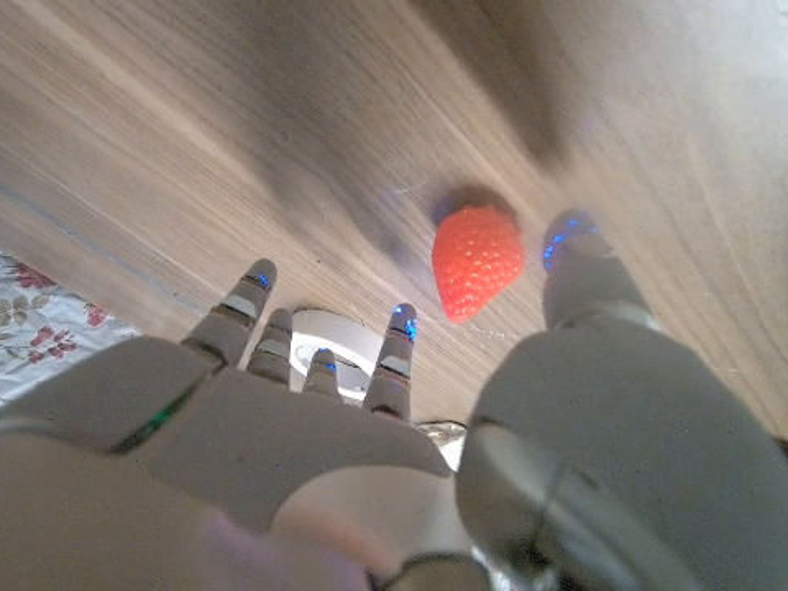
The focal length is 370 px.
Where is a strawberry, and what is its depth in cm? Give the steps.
Location: (473, 260)
Endpoints: (437, 286), (513, 220)
Size in pixels = sqrt((513 - 437)^2 + (286 - 220)^2) = 101 px
Real size ≈ 4.0 cm
Depth = focal length * real size / size in pixels = 370 * 4.0 / 101 = 14.7 cm
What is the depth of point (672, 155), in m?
0.12
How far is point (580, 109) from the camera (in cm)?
12.4
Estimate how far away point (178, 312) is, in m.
0.46
